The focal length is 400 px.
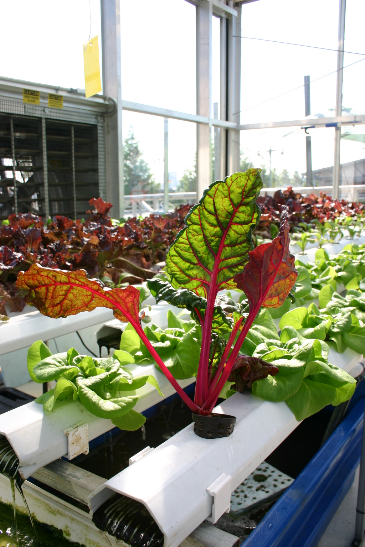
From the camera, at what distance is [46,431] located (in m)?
0.59

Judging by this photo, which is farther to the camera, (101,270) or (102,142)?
(102,142)

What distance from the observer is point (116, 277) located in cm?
170

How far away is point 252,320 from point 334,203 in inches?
149

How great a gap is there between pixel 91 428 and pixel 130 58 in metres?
5.39

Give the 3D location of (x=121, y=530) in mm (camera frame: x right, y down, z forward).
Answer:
(-72, 307, 478)

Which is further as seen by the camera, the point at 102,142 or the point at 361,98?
the point at 361,98

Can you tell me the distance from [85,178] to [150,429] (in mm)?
3270

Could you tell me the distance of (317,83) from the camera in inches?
262

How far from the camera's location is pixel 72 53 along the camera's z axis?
4.11 m

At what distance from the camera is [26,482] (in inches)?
27.6

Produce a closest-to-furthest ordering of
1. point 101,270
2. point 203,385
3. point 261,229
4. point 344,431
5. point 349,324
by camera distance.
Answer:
point 203,385 < point 349,324 < point 344,431 < point 101,270 < point 261,229

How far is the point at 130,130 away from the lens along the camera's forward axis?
17.2ft

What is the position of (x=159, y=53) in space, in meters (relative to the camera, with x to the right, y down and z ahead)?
(-0.32, -3.04, 5.55)

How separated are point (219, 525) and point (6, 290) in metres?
1.04

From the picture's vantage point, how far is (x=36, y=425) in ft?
1.94

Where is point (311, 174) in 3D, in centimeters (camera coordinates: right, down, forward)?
(232, -178, 720)

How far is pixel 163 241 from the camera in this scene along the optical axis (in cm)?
210

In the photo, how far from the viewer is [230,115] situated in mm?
7488

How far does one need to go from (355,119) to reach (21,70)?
4997 millimetres

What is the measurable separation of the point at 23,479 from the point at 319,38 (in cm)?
763

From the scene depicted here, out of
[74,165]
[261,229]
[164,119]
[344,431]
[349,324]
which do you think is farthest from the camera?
[164,119]

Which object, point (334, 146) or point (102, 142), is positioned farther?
point (334, 146)
